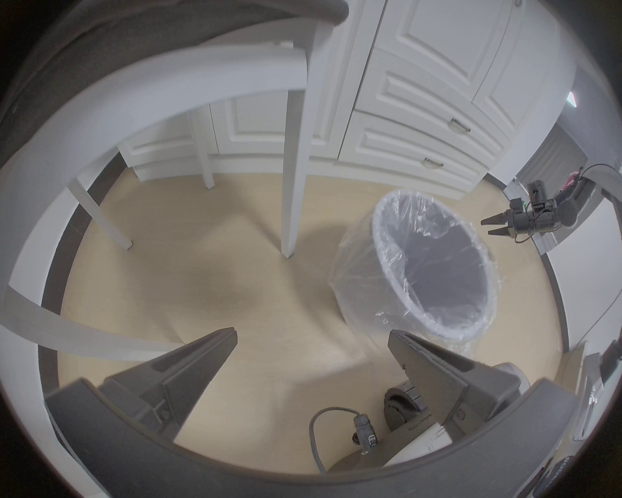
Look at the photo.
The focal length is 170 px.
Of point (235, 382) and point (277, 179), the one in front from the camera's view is point (235, 382).
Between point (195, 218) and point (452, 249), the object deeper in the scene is point (195, 218).
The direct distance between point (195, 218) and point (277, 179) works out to 30.2 cm.
